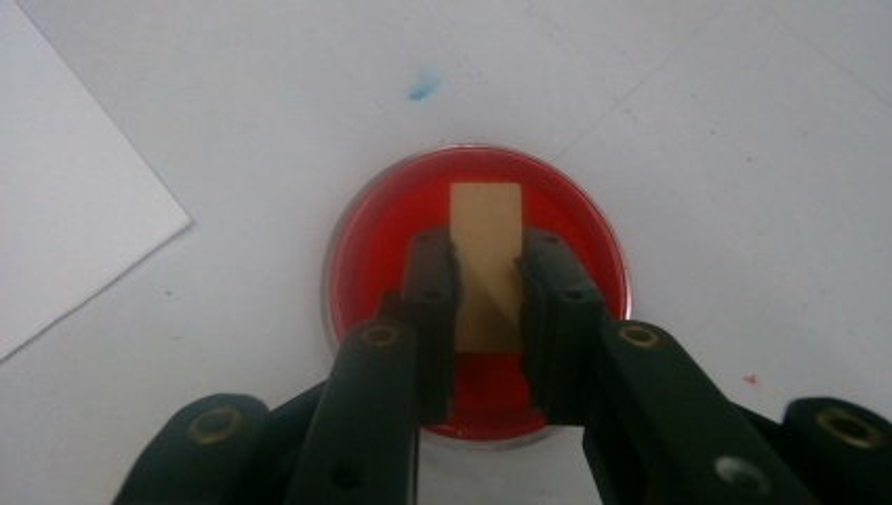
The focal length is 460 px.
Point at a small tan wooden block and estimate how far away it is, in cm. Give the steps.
Location: (484, 205)
Edges: (485, 184), (485, 350)
Apparent size = 350 − 184 = 166 px
Real size ≈ 3.4 cm
Depth = focal length × real size ÷ apparent size = 460 × 3.4 ÷ 166 = 9.4 cm
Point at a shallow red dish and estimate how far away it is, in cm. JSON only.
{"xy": [400, 205], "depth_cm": 12.3}
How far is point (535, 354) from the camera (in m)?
0.080
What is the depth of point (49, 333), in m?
0.120
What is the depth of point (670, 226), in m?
0.140
